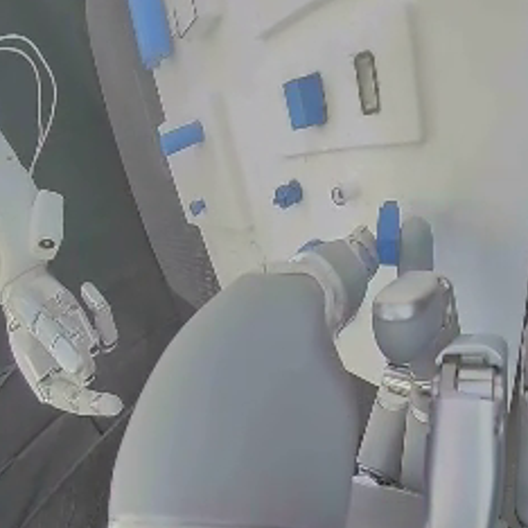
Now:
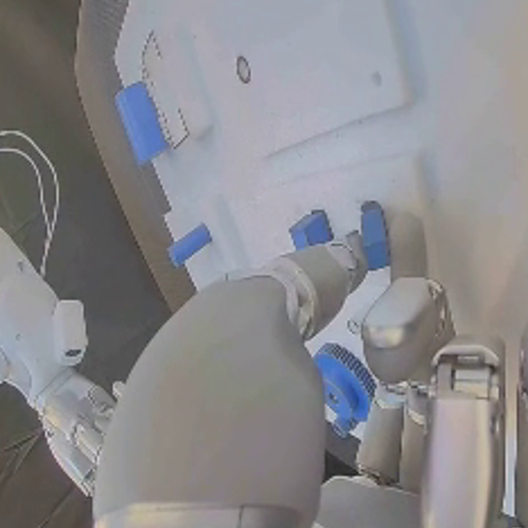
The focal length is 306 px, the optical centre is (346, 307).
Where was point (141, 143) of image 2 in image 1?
[146, 40]
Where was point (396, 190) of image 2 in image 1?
[388, 42]
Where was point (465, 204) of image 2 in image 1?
[453, 54]
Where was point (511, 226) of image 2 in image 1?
[496, 73]
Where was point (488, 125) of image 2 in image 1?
out of view
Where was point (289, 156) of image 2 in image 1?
[291, 32]
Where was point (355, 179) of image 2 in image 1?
[351, 37]
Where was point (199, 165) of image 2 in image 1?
[201, 62]
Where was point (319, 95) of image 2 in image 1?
out of view
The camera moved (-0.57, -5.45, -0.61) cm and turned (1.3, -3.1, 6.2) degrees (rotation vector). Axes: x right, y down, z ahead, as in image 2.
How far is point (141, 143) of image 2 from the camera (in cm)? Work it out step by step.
Match in image 1: (146, 40)
Lens distortion: too large to triangulate
Depth ≈ 23.4 cm
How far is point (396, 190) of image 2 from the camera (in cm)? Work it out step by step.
Match in image 1: (388, 42)
Lens distortion: too large to triangulate
Depth ≈ 12.4 cm
